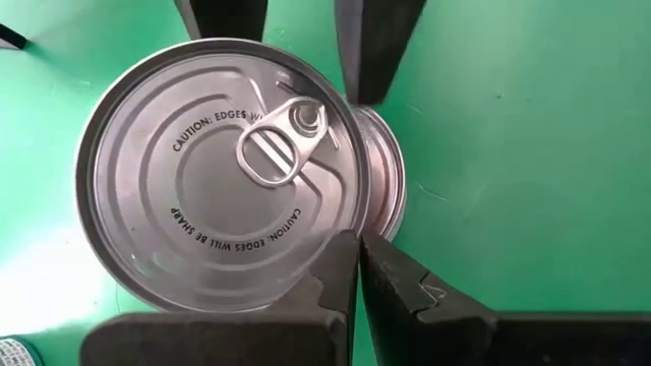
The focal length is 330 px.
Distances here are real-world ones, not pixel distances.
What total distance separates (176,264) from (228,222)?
2.0 centimetres

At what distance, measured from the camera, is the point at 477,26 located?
0.563 feet

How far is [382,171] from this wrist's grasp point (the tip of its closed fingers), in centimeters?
3.3

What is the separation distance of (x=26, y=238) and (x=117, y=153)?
0.668 feet

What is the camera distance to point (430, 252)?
15.3 cm

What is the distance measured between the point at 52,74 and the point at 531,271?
0.35 metres

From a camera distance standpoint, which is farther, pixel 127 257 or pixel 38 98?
pixel 38 98

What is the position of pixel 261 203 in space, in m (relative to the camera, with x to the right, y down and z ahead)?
(-0.021, 0.006, 0.102)

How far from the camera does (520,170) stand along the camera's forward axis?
5.92 inches

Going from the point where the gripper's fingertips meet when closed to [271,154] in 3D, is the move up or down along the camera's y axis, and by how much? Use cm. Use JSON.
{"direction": "up", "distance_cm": 2.9}

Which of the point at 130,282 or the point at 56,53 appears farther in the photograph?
the point at 56,53

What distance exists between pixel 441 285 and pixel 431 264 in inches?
3.50

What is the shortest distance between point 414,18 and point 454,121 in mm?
89

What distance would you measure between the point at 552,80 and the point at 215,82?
0.503ft

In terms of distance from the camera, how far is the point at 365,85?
3.36 inches

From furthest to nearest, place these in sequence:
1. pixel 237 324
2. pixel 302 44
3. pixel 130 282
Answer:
1. pixel 302 44
2. pixel 130 282
3. pixel 237 324

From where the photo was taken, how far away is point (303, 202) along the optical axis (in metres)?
0.10

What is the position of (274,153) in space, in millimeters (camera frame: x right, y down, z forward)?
(-17, -10, 103)

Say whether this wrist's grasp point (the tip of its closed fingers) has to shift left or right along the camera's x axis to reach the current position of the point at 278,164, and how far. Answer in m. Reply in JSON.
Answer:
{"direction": "left", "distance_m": 0.026}

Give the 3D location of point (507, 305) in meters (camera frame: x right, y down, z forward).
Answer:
(0.077, 0.051, 0.140)

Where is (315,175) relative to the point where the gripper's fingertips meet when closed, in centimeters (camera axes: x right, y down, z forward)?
(-1.4, -2.3, -0.2)

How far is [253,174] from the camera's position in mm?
101

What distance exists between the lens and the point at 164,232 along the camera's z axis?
0.10m

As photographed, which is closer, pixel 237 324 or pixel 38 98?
pixel 237 324

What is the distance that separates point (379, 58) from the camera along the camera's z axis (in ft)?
0.28

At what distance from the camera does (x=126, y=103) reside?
9.2 centimetres

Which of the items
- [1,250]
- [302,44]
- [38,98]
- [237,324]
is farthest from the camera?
[38,98]
